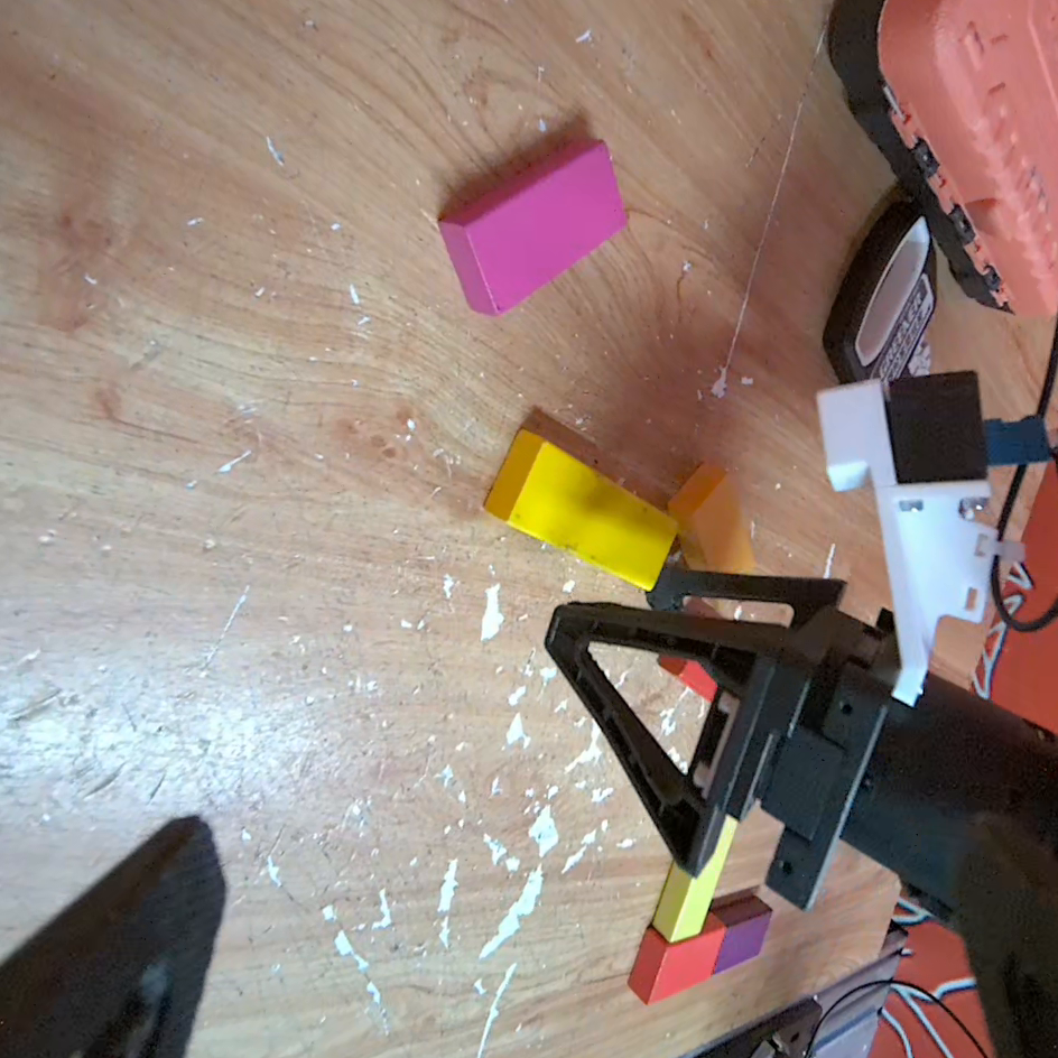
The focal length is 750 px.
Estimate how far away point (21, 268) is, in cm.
15.9
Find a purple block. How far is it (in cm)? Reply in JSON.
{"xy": [746, 918], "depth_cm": 45.1}
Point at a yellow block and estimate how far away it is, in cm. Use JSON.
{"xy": [553, 498], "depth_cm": 26.4}
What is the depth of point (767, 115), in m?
0.319
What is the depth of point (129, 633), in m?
0.190
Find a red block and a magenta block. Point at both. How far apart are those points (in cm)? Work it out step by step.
Red block: at (673, 970), depth ≈ 39.8 cm
Magenta block: at (530, 228), depth ≈ 22.9 cm
Offset across the image ≈ 33.1 cm
Depth offset = 39.8 - 22.9 = 16.9 cm
Distance = √(offset across the image² + depth offset²) = √(33.1² + 16.9²) = 37.2 cm
